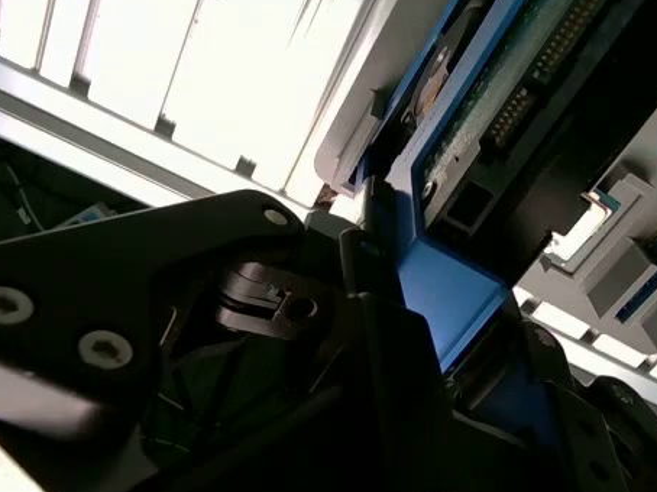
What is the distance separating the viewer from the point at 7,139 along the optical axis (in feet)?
0.924

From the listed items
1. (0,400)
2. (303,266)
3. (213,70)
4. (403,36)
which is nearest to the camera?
(0,400)

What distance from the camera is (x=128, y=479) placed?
6.7 centimetres

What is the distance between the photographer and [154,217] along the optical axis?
0.325 ft

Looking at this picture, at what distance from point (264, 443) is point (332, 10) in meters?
0.207

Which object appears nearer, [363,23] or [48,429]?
[48,429]

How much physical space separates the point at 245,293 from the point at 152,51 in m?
0.183

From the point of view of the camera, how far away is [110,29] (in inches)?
10.00

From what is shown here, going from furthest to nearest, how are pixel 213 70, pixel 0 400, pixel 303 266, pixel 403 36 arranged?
pixel 213 70 > pixel 403 36 > pixel 303 266 > pixel 0 400

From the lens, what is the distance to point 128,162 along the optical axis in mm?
282

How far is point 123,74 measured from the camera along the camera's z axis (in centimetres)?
26.2

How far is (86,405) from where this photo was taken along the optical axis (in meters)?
0.065

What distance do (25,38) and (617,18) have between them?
24.4 centimetres

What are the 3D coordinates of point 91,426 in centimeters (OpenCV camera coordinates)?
(-2.7, 2.1, 6.6)

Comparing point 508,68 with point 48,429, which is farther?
point 508,68

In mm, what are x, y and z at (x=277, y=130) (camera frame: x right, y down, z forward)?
(-23, -52, 266)

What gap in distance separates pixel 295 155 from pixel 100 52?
0.093m

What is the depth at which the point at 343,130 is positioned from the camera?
0.256 meters

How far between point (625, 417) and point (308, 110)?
0.191 metres

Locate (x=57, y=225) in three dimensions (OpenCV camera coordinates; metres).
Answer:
(-0.571, -0.043, 1.260)

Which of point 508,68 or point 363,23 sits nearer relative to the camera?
point 508,68

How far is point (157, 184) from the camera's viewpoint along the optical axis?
0.283 m

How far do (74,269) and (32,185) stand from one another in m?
1.287
